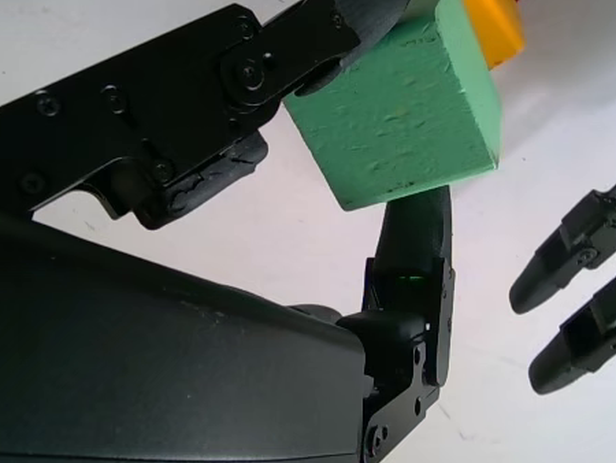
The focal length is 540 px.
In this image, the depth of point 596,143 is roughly 12.5 in.
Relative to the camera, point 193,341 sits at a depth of 2.6 in.
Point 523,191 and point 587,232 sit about 4.6 in from each other.
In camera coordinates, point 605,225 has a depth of 9.3 in.
